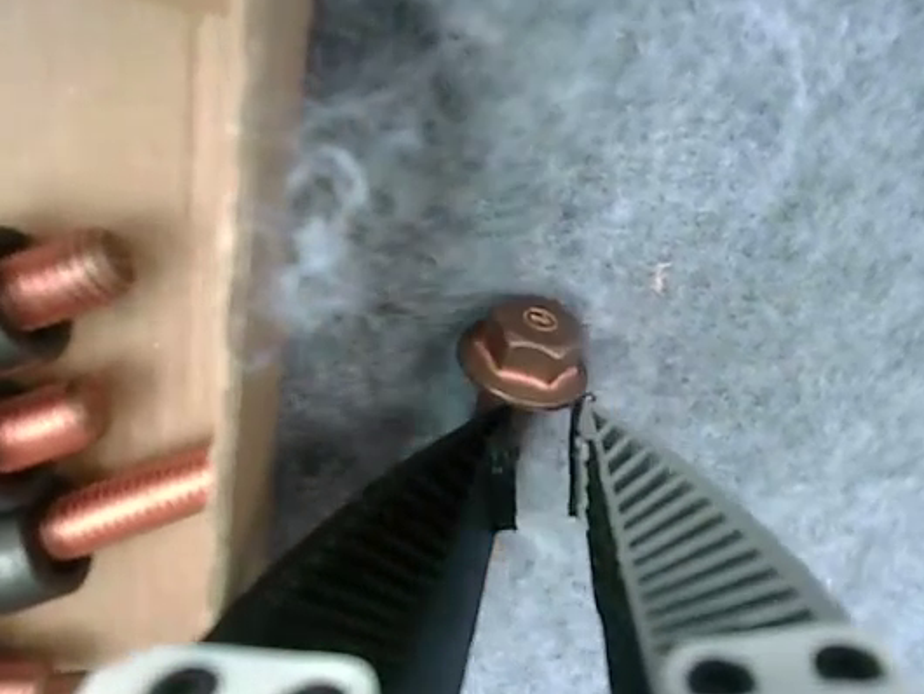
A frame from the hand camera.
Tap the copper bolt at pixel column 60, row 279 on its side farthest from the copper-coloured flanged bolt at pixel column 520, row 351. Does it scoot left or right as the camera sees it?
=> right
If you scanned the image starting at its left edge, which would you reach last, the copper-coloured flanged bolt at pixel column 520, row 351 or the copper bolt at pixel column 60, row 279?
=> the copper-coloured flanged bolt
